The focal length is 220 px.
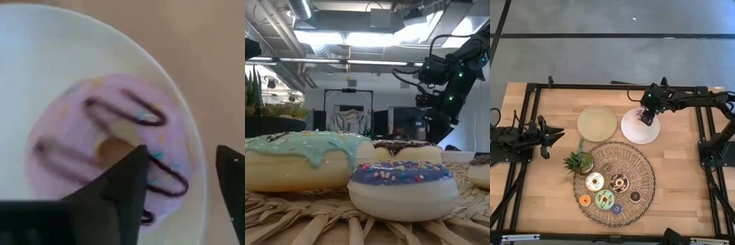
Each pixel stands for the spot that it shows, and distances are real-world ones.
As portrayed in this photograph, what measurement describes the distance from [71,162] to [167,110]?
0.184 feet

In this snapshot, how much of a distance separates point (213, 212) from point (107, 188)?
0.316ft

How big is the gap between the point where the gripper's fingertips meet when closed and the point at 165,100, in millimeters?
31

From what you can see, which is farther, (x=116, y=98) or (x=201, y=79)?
(x=201, y=79)

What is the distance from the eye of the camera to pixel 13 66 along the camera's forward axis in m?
0.141

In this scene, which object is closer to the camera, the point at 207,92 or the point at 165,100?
the point at 165,100

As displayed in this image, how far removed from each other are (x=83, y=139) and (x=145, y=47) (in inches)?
2.79

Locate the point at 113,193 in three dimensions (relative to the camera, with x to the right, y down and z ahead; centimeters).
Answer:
(-0.2, 2.0, 6.3)

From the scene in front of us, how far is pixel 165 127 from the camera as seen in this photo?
112 millimetres

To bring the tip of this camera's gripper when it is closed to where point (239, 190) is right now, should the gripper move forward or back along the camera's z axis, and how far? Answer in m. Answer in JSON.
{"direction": "back", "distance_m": 0.032}

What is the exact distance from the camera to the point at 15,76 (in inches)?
5.55

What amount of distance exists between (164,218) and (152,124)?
0.053 meters

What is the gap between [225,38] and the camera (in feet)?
0.454

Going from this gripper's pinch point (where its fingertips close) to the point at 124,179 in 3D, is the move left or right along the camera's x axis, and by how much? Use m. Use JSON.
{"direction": "left", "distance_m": 0.027}

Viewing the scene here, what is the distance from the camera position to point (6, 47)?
0.139 meters

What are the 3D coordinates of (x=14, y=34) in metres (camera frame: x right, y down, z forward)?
(-0.061, -0.050, 0.136)

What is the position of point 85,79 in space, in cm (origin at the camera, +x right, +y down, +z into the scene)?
(-2.1, -2.5, 13.3)

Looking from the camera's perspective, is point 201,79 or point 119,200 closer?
point 119,200

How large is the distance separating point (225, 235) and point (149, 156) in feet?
0.241

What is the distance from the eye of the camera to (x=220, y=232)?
0.421 ft

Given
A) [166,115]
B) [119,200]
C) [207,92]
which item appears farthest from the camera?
[207,92]

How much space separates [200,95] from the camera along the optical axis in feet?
0.451

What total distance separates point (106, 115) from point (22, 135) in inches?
2.16

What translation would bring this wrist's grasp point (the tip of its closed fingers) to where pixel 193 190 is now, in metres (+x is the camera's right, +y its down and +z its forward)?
(0.012, 0.020, 0.013)

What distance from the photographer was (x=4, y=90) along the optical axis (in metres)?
0.141

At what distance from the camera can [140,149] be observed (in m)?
0.098

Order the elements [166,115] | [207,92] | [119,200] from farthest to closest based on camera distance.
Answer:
1. [207,92]
2. [166,115]
3. [119,200]
